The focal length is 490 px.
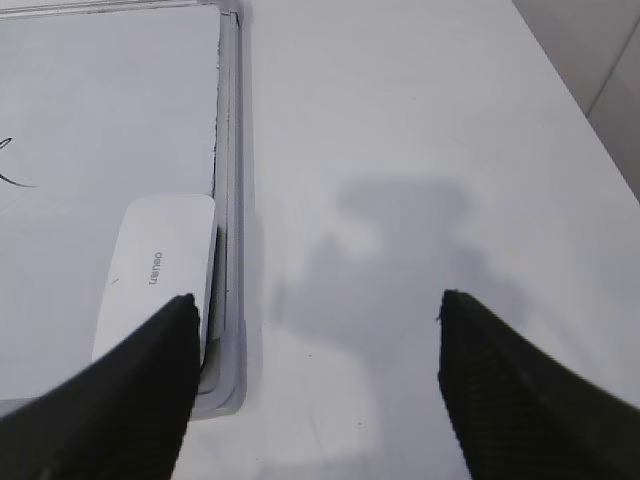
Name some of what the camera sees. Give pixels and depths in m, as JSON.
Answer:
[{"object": "white counter", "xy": [420, 120], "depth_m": 0.439}]

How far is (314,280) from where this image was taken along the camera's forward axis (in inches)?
13.69

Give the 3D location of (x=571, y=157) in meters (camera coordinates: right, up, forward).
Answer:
(0.207, 0.053, 0.410)

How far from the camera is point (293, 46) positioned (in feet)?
1.658

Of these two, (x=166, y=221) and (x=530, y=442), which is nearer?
(x=530, y=442)

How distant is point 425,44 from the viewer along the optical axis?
0.503m

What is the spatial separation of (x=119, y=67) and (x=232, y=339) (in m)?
0.322

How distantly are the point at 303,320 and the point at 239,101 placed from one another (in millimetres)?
229

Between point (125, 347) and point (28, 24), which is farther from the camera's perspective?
point (28, 24)

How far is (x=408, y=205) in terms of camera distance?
1.263ft

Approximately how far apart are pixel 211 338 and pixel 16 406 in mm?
120

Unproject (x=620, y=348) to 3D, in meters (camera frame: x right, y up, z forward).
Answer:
(0.190, -0.081, 0.315)

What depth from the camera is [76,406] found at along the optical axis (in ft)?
0.242

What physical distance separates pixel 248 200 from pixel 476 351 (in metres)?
0.308

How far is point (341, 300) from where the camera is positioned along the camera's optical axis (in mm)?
338

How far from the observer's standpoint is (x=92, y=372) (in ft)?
0.274

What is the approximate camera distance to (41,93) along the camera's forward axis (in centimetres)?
46.5

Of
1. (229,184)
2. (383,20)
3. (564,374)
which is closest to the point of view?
(564,374)
